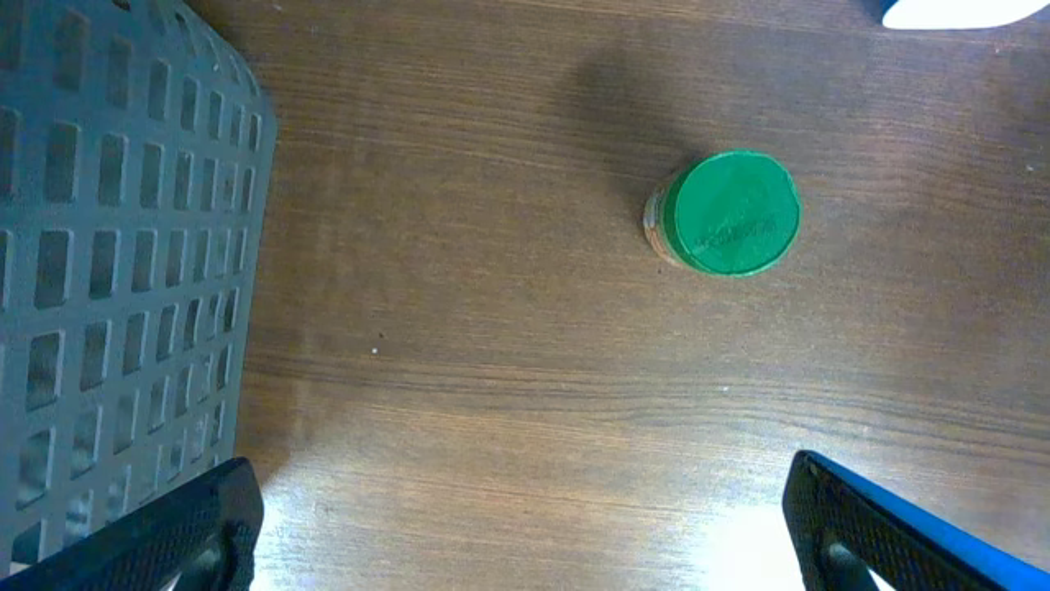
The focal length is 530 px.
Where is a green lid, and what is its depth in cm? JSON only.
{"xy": [730, 206], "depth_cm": 27.7}
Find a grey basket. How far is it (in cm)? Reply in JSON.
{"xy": [140, 123], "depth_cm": 21.5}
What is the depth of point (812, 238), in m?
0.36
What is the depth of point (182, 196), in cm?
25.9
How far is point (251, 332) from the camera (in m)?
0.37
